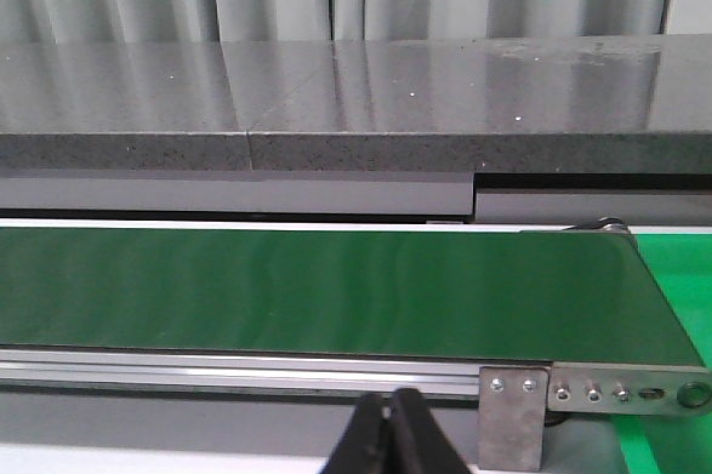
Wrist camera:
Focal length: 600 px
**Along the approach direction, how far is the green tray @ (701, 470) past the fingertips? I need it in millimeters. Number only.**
168

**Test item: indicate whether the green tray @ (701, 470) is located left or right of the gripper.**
right

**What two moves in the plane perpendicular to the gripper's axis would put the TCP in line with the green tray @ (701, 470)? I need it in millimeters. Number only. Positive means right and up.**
[165, -141]

